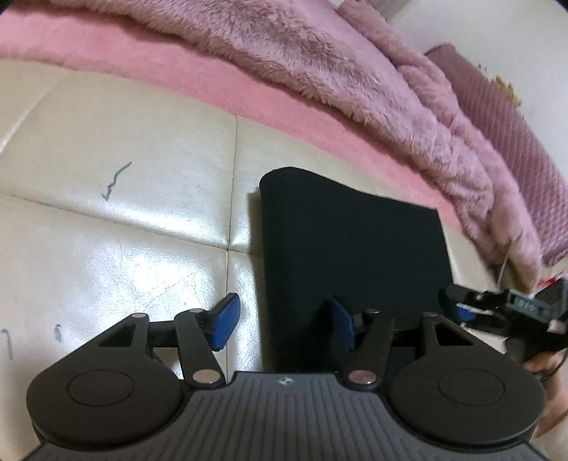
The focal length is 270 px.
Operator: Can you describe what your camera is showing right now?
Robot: A folded black cloth item lies on a cream, padded surface beside pink bedding, with my gripper in the foreground and a second, hand-held gripper at the right.
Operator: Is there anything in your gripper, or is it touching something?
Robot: My gripper's fingers are at the black cloth, but I can't tell whether they are gripping it.
Operator: Tell me how far into the scene the smoother pink fleece sheet at pixel (227, 89) sits, measured from the camera. [cm] Roughly is fine. Digits only.
Robot: 26
Operator: Distance between the pants at pixel (351, 245) and the smoother pink fleece sheet at pixel (227, 89) please
[cm] Roughly is fine. Digits only.
Robot: 22
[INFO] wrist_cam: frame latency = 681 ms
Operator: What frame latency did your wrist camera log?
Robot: The logged frame latency was 681 ms.
Operator: Give the 3D distance separating the cream mattress at pixel (117, 227) and the surface at (213, 260). [cm] Roughly is fine. Digits only.
Robot: 7
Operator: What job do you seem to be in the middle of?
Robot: Folding a dark garment
Operator: how far away is the cream mattress at pixel (117, 227) from the camera in this shot
[cm] Roughly is fine. Digits only.
Robot: 14
